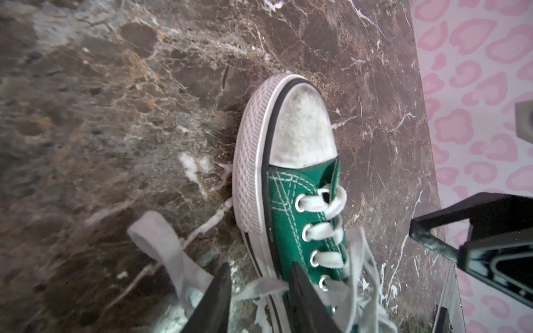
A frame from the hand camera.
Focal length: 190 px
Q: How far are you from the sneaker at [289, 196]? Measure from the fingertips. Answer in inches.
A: 1.6 in.
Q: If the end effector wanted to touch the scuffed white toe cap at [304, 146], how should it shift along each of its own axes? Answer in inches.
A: Right 1.1 in, up 2.0 in, forward 1.5 in.
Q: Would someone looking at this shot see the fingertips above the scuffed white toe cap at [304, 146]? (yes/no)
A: No.
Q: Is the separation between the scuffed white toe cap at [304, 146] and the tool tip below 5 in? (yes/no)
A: Yes.
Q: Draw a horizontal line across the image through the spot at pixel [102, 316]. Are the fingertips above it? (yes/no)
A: Yes.
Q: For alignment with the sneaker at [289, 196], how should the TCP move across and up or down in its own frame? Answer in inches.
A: Right 0.7 in, up 1.2 in.
